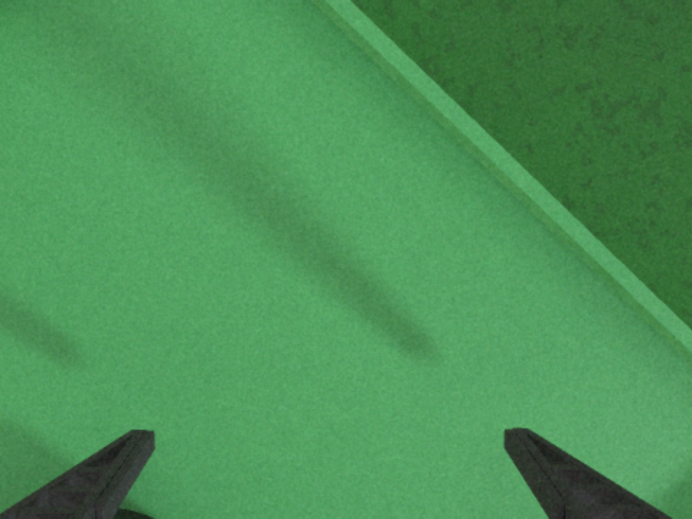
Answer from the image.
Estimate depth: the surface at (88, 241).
13 centimetres
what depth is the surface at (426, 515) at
15 centimetres
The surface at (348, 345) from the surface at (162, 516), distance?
6 centimetres
